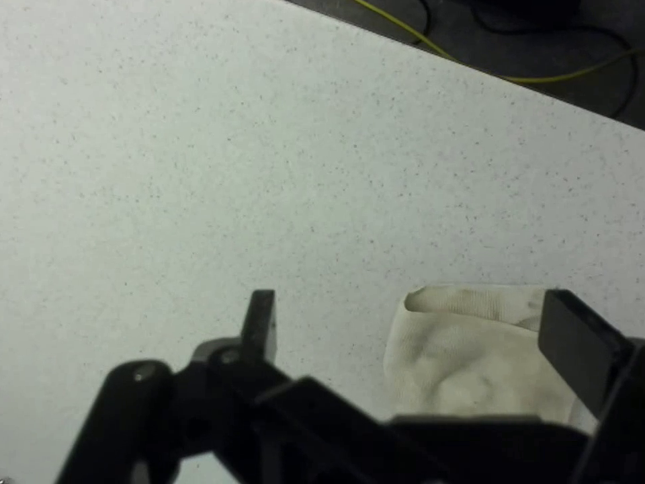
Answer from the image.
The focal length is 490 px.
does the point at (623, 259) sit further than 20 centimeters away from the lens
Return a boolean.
True
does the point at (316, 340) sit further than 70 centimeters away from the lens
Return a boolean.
False
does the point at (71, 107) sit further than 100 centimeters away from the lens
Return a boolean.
False
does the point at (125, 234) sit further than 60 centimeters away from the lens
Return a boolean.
False
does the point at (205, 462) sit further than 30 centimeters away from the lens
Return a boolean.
True
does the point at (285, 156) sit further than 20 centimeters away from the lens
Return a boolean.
True
